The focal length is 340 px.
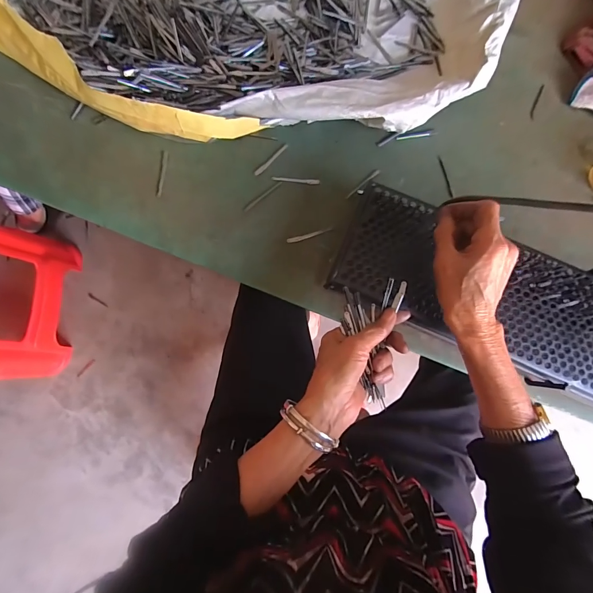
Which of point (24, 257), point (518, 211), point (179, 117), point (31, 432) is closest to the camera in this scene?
point (179, 117)

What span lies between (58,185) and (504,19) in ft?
2.173

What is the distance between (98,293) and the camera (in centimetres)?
101.7

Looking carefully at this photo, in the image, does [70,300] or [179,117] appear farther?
[70,300]

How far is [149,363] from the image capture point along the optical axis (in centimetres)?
100.6

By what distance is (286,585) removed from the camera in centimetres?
23.1

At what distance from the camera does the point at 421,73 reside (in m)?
0.517

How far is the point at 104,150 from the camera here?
48.0 centimetres

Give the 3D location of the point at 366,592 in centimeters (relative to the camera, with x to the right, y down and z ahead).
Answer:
(4.9, 21.0, 23.8)

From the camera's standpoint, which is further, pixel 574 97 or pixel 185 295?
pixel 185 295

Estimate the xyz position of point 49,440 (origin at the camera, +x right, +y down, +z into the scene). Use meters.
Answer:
(-0.711, 0.414, 0.963)

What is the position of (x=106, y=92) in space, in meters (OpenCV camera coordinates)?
(-0.242, -0.261, 0.429)

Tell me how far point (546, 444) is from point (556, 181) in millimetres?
414

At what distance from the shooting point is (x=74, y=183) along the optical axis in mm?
472

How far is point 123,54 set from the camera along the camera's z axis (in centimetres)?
45.5

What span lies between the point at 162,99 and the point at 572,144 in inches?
24.45

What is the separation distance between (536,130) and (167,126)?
1.838 ft

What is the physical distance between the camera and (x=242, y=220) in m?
0.469

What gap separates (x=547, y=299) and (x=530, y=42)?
46.4cm

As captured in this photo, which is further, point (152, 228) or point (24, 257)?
point (24, 257)

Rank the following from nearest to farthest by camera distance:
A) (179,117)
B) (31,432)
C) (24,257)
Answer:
(179,117) < (24,257) < (31,432)

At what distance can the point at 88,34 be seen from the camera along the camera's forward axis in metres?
0.455

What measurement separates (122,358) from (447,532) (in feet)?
3.072
